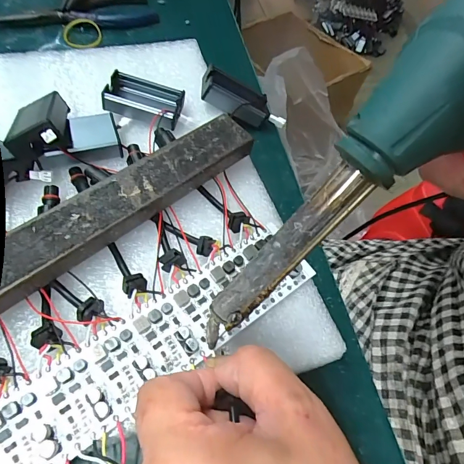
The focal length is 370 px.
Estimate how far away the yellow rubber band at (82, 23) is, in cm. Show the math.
Endpoints: (62, 34), (102, 34)
Actual size ≈ 3.6 cm
Size in the image = 102 − 62 = 40 px
Depth = focal length × actual size / size in the image = 370 × 3.6 / 40 = 33.3 cm
